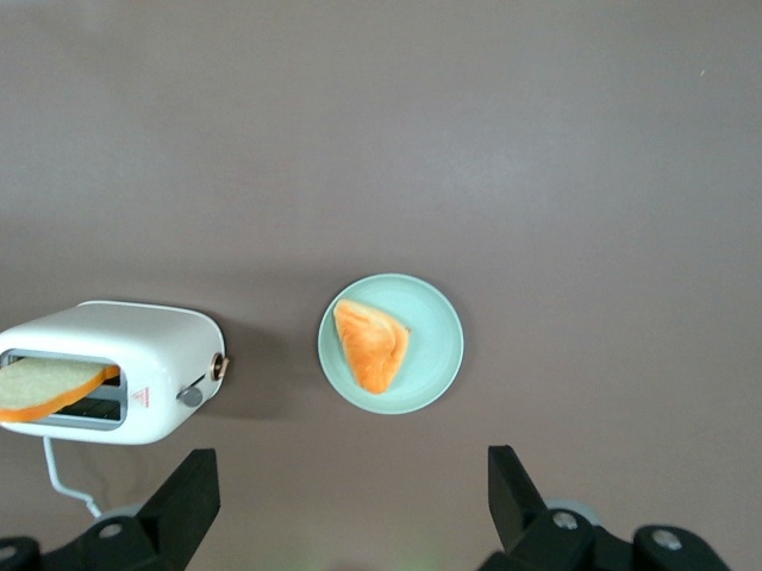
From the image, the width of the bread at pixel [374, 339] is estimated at 0.099 meters.
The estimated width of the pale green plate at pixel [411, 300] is 0.201 meters.
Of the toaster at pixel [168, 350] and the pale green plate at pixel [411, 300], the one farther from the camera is the pale green plate.
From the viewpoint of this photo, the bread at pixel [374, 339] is 0.608 meters away.
